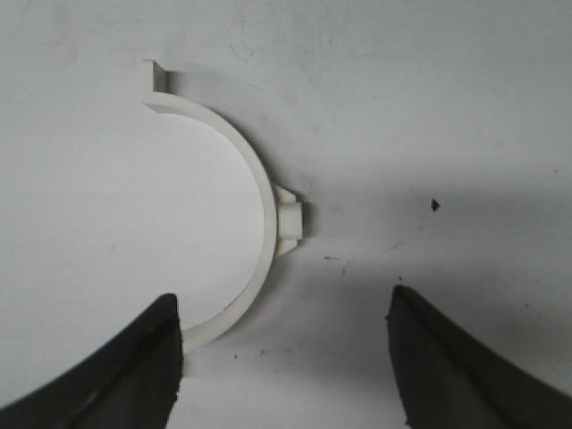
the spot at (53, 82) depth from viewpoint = 0.229 m.
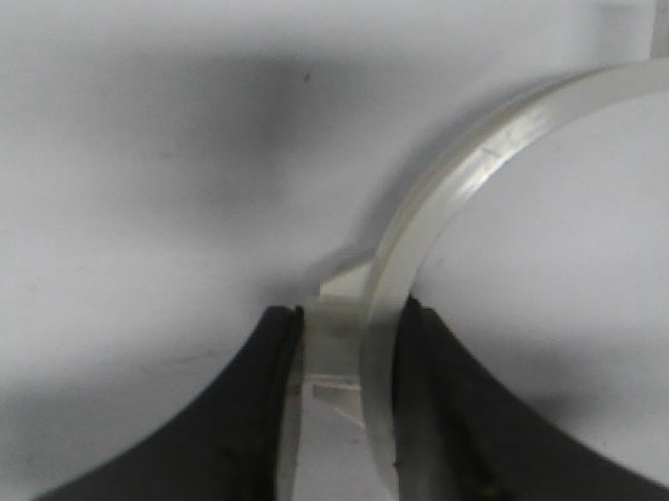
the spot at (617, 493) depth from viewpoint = 0.064 m.
